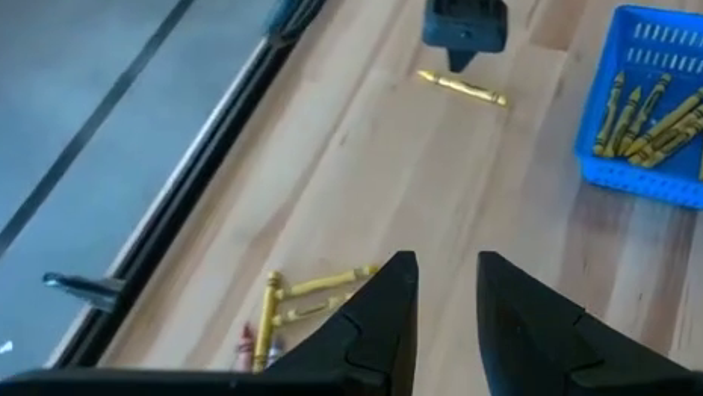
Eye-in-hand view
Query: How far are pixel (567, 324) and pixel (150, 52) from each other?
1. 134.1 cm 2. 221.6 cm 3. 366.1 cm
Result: 2
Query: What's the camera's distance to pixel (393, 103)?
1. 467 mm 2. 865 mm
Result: 1
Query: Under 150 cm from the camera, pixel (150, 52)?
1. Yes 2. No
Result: 2
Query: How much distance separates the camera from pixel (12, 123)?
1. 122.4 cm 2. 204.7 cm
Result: 2
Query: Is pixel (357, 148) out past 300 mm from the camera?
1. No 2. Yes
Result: 2
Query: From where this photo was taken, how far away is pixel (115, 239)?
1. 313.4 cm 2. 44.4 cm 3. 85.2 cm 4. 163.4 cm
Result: 4
